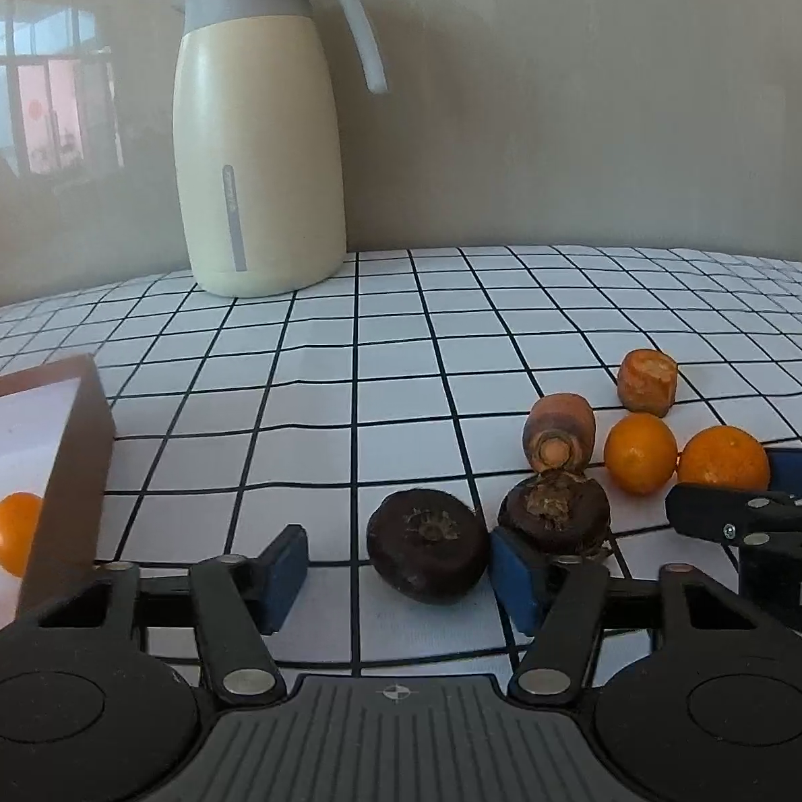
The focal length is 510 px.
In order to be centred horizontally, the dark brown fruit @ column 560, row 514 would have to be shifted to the left.
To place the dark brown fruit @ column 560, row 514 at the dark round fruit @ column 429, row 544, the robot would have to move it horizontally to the left in the image.
